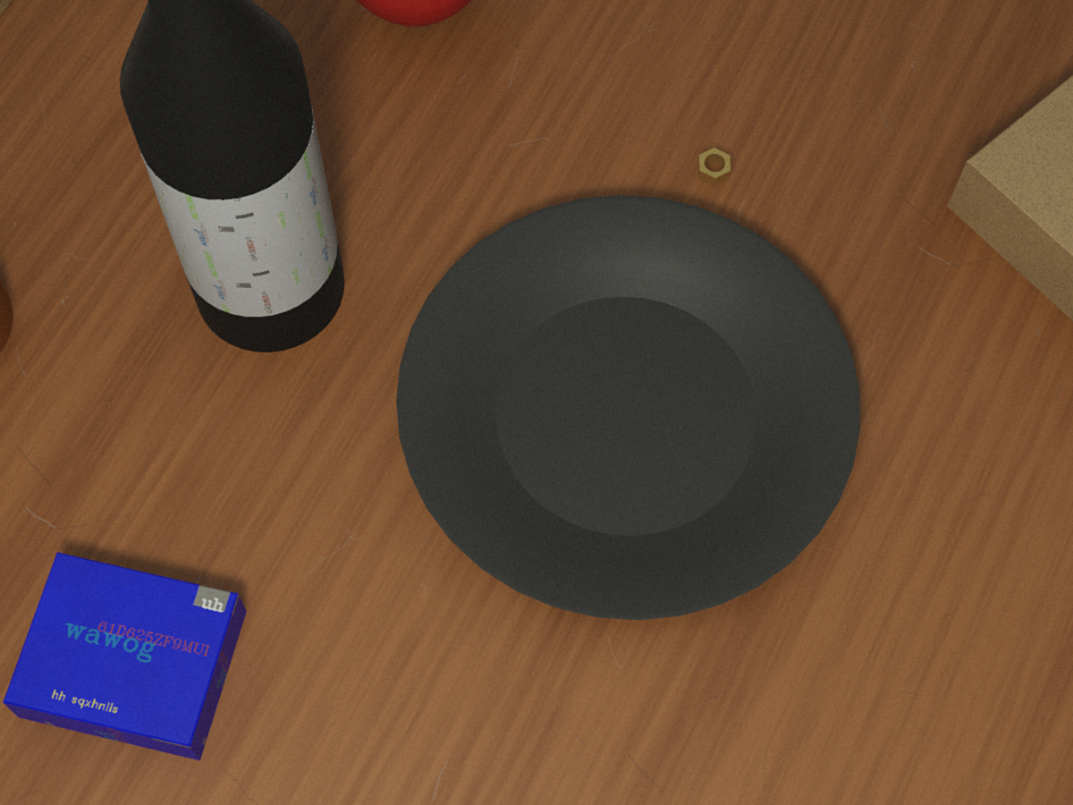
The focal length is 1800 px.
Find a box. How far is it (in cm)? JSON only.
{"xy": [126, 656], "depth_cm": 80.4}
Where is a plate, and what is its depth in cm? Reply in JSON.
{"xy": [628, 407], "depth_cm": 88.2}
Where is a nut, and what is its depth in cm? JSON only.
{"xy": [713, 158], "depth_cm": 94.0}
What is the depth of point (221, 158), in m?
0.73
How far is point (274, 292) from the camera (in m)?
0.84
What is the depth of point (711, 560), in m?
0.84
